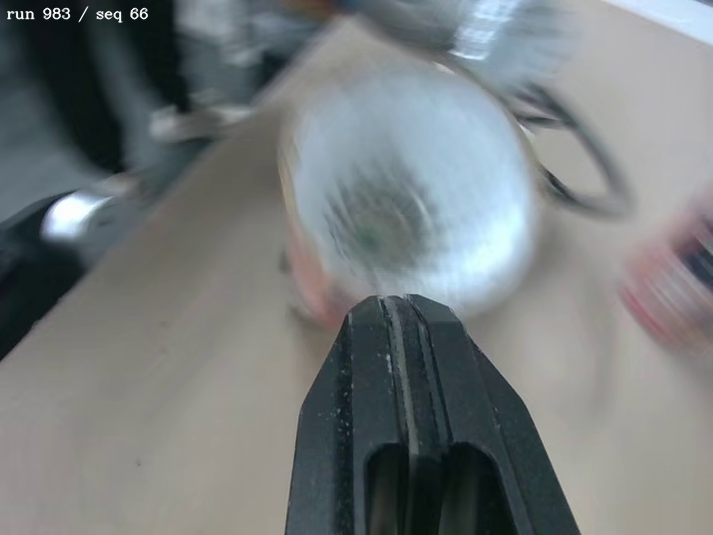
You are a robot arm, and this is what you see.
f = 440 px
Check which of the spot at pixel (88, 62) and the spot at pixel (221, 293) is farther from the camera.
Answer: The spot at pixel (88, 62).
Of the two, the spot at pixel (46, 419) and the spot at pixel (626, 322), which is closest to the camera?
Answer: The spot at pixel (46, 419).
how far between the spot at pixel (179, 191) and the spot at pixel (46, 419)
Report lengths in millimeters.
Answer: About 140 mm.
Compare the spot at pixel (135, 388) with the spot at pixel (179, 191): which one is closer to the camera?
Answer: The spot at pixel (135, 388).
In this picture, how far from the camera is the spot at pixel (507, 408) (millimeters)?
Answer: About 65 mm.
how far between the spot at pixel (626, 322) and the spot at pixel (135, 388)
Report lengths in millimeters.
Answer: About 283 mm.
